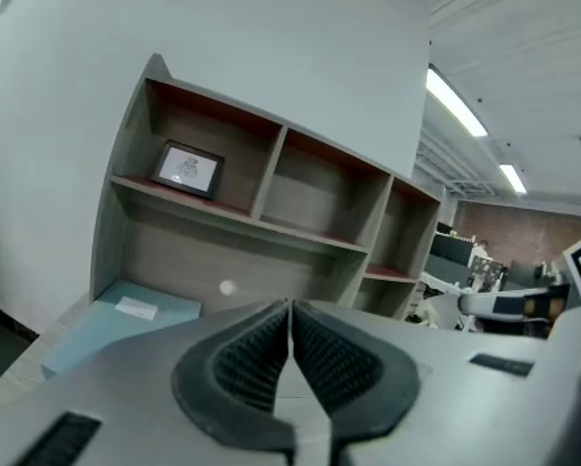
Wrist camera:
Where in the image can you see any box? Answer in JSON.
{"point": [117, 326]}
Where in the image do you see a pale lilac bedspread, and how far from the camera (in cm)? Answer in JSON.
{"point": null, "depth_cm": null}
